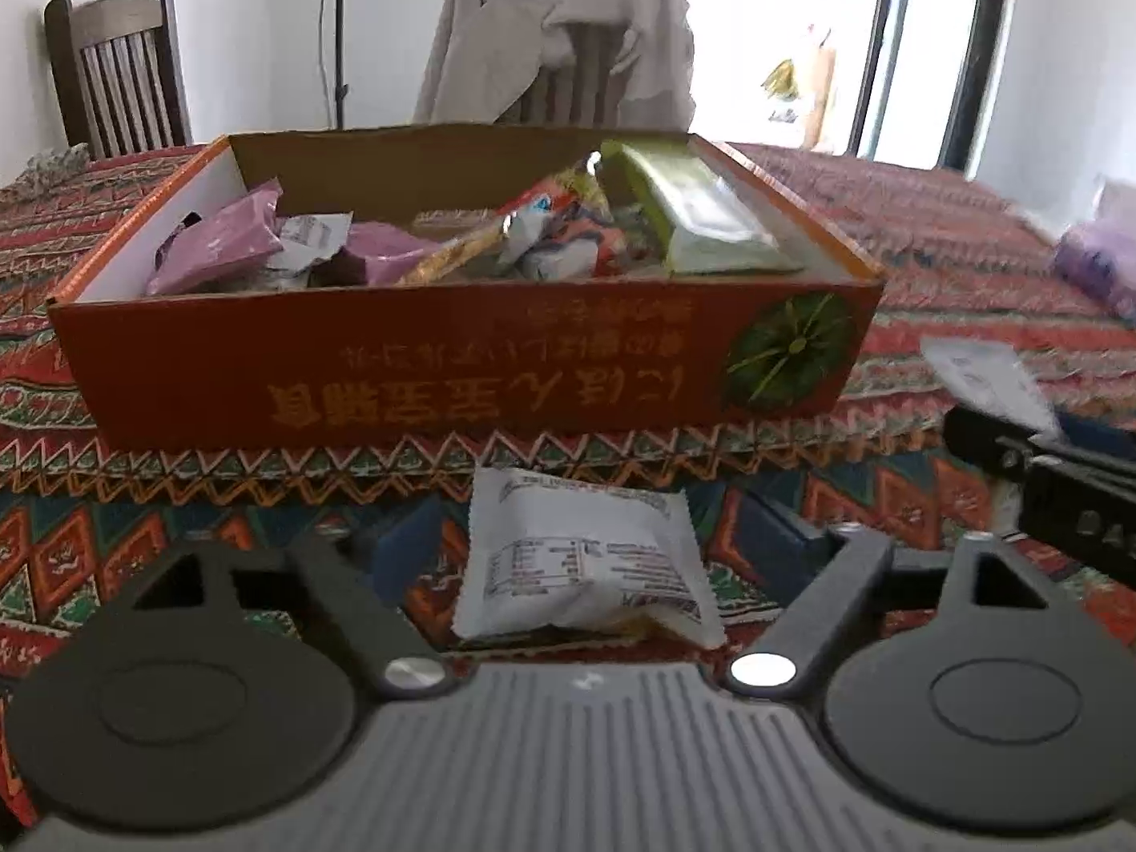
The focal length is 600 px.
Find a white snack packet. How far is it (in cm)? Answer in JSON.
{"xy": [581, 564], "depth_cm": 15.0}
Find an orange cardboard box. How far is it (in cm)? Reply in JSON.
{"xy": [469, 371], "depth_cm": 20.2}
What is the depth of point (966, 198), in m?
0.673
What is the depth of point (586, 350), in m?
0.208
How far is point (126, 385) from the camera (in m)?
0.173
